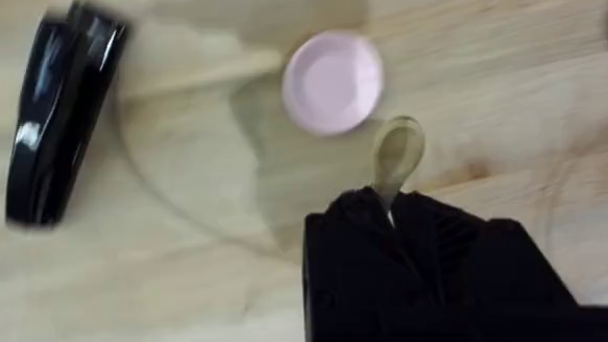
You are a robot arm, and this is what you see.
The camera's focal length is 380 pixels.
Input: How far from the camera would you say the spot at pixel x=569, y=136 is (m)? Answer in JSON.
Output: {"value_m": 0.354}
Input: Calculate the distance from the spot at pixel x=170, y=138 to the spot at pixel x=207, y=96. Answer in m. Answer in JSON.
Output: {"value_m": 0.048}
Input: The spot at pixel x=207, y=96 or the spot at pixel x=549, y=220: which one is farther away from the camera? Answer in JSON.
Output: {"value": "spot at pixel x=549, y=220"}
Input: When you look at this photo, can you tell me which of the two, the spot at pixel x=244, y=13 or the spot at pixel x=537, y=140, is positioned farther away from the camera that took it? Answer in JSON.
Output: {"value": "spot at pixel x=537, y=140"}
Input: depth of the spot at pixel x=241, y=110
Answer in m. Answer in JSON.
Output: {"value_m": 0.323}
